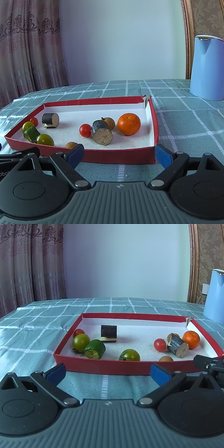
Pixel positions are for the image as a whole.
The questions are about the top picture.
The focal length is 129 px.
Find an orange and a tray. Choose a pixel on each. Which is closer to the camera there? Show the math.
Orange: pixel (129, 123), depth ≈ 23.2 cm
Tray: pixel (121, 156), depth ≈ 17.0 cm
Compare the depths: 17.0 < 23.2
Closer: tray
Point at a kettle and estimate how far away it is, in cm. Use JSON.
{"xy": [207, 68], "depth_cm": 34.4}
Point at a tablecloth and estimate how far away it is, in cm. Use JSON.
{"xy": [207, 134], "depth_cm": 21.5}
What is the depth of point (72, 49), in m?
1.168
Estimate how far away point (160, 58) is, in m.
0.972
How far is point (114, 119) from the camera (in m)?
0.298
